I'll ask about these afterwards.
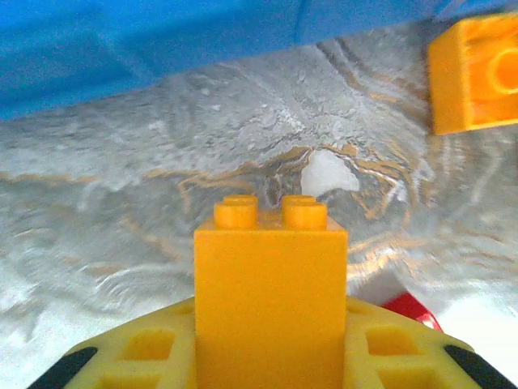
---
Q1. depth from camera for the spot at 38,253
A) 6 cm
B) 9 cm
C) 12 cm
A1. C)

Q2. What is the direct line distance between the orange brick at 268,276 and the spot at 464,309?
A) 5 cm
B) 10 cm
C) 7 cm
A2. B)

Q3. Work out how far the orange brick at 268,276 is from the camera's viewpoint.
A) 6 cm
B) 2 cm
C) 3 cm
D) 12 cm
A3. A)

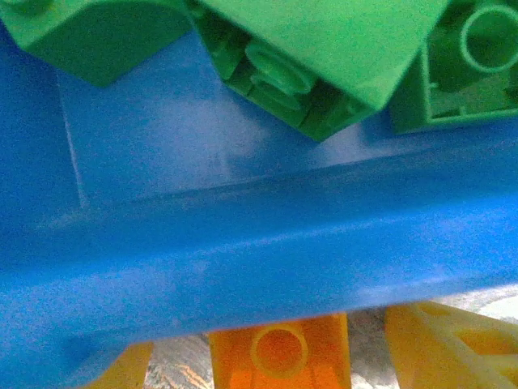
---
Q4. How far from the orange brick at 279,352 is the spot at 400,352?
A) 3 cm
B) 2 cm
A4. A)

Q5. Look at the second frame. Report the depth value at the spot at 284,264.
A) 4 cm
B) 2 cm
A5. A)

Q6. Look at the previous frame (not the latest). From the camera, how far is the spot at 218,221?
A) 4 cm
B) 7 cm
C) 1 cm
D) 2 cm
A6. B)

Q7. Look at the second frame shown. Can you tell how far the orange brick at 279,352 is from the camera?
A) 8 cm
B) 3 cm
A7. A)

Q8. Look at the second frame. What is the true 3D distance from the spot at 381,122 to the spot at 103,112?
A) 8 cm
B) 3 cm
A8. A)

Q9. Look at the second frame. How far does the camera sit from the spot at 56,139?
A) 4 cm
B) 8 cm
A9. B)

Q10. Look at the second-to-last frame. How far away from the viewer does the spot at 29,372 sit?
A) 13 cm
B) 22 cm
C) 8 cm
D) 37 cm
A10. A)

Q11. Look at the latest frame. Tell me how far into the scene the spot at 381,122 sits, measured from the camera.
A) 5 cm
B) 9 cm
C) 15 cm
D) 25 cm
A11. B)

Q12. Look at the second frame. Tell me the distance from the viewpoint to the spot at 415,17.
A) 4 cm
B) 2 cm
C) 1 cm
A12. A)

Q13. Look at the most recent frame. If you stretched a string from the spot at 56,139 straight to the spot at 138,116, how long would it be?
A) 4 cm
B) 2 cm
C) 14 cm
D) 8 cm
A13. B)

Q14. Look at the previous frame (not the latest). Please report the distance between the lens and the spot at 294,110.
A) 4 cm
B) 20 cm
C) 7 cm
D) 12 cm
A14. D)

